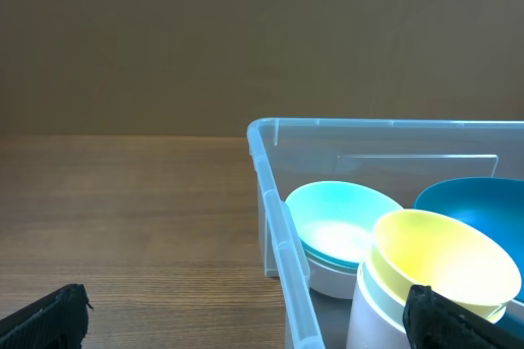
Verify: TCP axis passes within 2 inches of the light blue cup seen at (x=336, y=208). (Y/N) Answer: N
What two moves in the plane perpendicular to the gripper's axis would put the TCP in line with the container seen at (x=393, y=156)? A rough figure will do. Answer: The alignment correction needed for the container seen at (x=393, y=156) in the gripper's frame is 16 centimeters right and 6 centimeters down.
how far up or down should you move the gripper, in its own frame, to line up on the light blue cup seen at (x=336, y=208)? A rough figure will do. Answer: It's 11 centimeters down.
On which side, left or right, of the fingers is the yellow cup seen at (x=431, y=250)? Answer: For the yellow cup seen at (x=431, y=250), it's right.
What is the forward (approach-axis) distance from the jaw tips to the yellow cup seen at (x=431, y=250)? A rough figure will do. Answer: Around 10 centimeters to go.
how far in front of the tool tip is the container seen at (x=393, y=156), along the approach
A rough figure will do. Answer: About 26 centimeters along the axis.
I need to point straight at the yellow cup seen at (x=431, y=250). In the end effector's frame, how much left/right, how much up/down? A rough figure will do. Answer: The gripper should go 12 centimeters right and 6 centimeters down.
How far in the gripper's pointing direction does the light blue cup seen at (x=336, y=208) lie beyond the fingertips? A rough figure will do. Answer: Roughly 24 centimeters.
